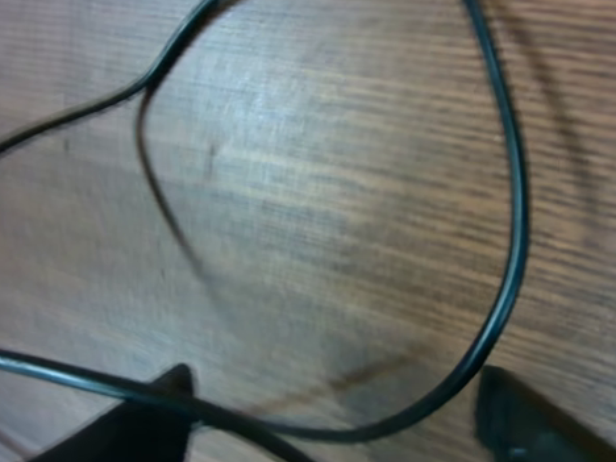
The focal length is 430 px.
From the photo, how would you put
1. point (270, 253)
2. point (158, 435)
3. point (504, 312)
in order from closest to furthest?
point (158, 435) < point (504, 312) < point (270, 253)

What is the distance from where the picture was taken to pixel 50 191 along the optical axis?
0.167m

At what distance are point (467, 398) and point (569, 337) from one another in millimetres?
31

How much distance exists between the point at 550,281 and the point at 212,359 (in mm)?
107

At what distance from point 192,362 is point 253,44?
4.15 inches

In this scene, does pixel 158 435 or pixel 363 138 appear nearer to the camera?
pixel 158 435

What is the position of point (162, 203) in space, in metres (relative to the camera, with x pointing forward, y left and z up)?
(0.147, 0.048, 0.009)

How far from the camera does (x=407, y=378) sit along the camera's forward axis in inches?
4.73

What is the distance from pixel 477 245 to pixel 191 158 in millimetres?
92

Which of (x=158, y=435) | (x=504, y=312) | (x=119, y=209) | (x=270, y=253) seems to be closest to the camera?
(x=158, y=435)

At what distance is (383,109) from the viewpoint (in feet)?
0.378

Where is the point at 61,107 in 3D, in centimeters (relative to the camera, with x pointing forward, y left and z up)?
(16.0, 8.9, 4.5)

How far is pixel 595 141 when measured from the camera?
9.6 centimetres

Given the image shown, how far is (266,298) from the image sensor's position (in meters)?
0.135

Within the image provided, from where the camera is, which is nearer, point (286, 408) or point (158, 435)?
point (158, 435)

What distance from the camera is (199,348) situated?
147 millimetres

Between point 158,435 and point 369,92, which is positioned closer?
point 158,435

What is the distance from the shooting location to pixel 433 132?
0.111 m

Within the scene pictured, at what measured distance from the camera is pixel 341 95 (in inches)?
4.70

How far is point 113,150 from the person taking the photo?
0.153m

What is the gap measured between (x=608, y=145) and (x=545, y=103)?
0.058 feet

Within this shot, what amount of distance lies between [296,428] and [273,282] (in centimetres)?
4.7

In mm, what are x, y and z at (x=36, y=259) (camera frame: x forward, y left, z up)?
(174, 105, -11)
